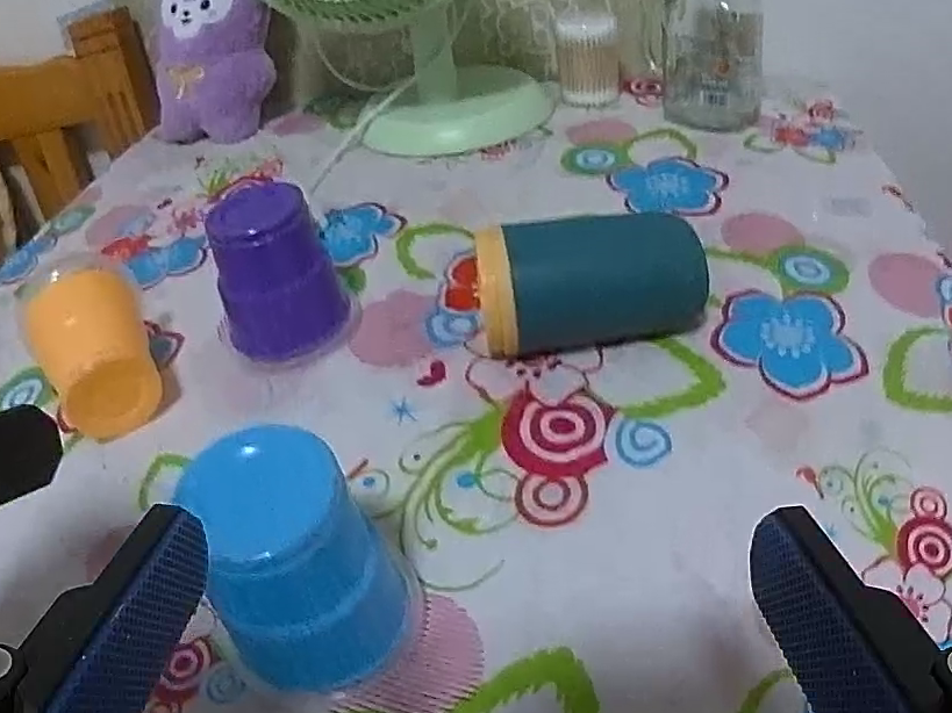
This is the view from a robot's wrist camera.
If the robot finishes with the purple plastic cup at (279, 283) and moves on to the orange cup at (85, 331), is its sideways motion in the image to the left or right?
left
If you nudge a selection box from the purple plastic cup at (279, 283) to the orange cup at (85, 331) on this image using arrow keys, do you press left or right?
left
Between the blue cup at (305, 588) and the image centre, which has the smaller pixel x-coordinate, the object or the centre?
the object
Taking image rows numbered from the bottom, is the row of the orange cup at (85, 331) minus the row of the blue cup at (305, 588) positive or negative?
positive
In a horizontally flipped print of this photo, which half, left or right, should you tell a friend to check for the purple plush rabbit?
right
